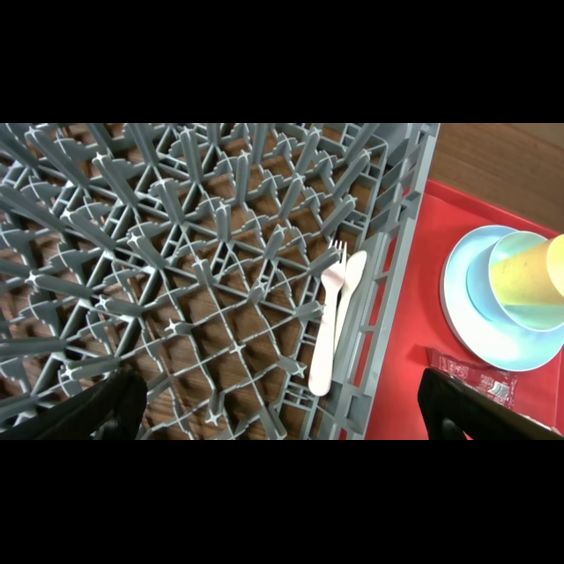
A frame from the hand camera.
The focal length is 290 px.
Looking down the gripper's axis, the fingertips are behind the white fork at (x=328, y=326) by 17.1 centimetres.
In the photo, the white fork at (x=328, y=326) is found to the right of the gripper.
